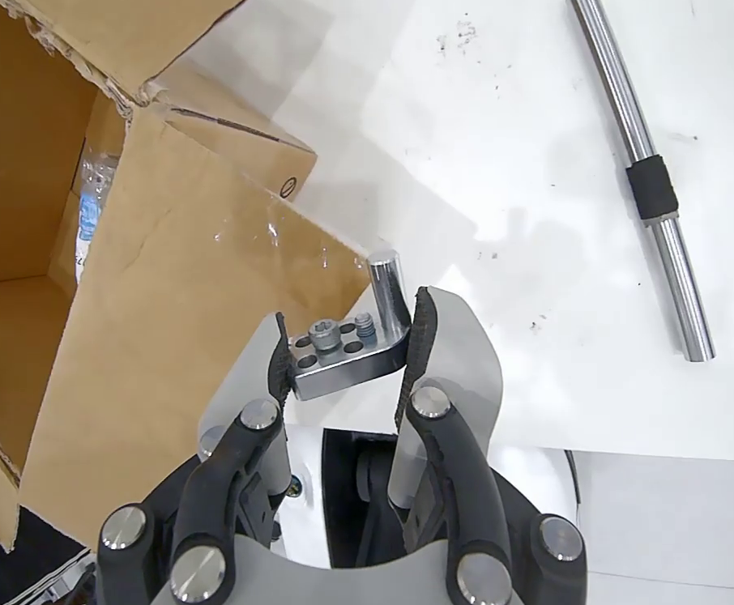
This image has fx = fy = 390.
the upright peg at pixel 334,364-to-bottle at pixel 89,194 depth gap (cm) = 20.7
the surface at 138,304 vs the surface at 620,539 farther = surface at 620,539
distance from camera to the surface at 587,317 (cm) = 26.1
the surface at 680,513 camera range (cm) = 87.4
